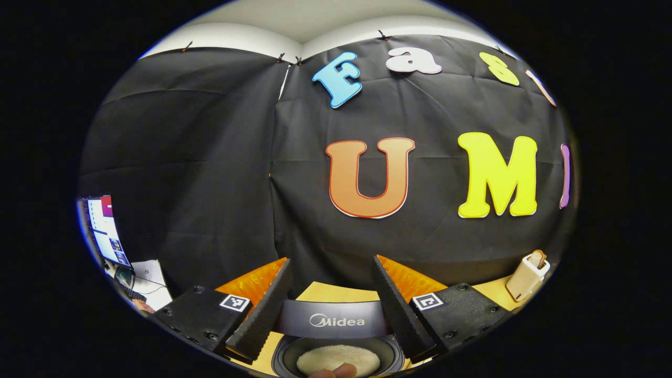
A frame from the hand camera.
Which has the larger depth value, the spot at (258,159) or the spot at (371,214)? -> spot at (258,159)
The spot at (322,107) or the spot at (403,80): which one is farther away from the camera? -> spot at (322,107)
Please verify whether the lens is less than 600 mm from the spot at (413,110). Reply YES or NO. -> YES
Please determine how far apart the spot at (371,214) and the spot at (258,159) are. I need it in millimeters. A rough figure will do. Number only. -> 520
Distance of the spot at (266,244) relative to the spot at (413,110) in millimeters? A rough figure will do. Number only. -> 807
